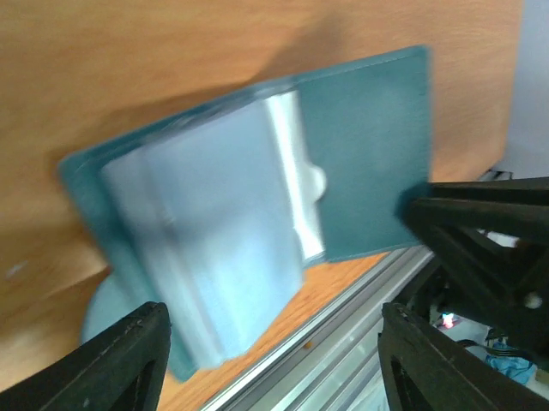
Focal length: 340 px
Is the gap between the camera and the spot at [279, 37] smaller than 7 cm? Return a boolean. false
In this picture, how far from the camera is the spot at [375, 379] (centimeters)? 28.0 cm
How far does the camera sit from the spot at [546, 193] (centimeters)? 15.0 cm
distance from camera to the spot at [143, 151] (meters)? 0.102 m
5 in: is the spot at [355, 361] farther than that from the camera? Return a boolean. true
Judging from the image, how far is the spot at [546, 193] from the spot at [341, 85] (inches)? 4.1 in
